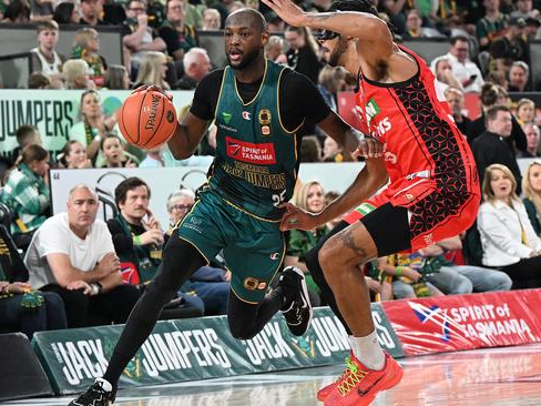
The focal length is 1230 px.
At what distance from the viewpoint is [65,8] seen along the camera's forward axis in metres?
16.2

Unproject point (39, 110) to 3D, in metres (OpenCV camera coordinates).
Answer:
(-2.40, -0.96, 12.78)

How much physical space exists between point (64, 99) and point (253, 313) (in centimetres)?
580

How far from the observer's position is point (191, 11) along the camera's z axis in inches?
733

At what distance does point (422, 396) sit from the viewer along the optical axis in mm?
7843

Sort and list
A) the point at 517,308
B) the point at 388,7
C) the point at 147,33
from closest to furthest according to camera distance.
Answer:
the point at 517,308, the point at 147,33, the point at 388,7

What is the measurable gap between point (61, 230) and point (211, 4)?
9.28 meters

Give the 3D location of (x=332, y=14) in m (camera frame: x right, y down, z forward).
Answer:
(0.34, -1.03, 6.74)

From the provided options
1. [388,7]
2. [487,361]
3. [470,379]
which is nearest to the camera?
[470,379]

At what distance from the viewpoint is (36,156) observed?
11572 mm

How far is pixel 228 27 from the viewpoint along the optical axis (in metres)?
7.46

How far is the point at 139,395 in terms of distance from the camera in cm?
897

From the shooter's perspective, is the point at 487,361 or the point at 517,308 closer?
the point at 487,361

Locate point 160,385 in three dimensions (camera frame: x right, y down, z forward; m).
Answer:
(-0.88, 1.45, 9.80)

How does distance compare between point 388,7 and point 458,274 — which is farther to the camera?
point 388,7

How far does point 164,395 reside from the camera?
8904mm

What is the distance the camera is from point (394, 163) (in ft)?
23.7

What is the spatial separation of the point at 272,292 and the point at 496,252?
5.68 metres

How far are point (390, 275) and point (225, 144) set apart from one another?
5.48 metres

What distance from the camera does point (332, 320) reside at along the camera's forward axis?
1138 cm

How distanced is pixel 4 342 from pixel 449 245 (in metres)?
5.83

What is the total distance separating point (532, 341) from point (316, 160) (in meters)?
3.06

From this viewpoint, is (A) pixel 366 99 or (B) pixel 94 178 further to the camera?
(B) pixel 94 178
